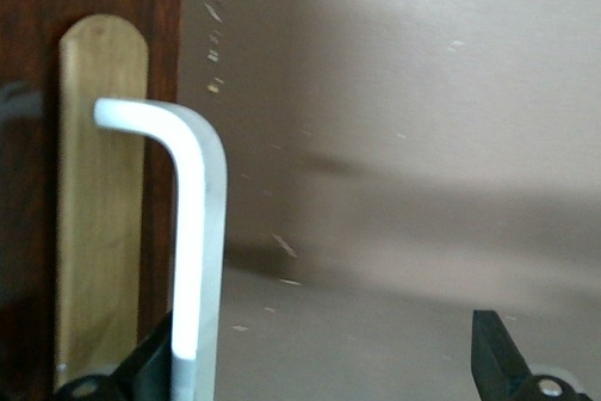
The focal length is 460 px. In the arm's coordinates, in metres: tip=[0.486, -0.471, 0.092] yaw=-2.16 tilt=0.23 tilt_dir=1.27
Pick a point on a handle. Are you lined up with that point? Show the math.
Handle: at (177, 127)
Spot straight below the gripper: (388, 232)
Error right in the image ≈ -0.025 m
Error up in the image ≈ 0.076 m
Image right, in the arm's axes = (cos(yaw), sin(yaw)) = (cos(-2.16), sin(-2.16)) = (-0.556, -0.831)
Image up, in the arm's axes = (-sin(yaw), cos(yaw)) = (0.831, -0.556)
Move = error right × image right + error up × image up = -0.025 × (-0.556, -0.831) + 0.076 × (0.831, -0.556) = (0.077, -0.021) m
Target = tip + move = (0.486, -0.471) + (0.077, -0.021) = (0.563, -0.492) m
Distance to move = √(0.077² + (-0.021)²) = 0.080 m
Lined up (within 0.02 m)? 0.080 ≥ 0.02, so no
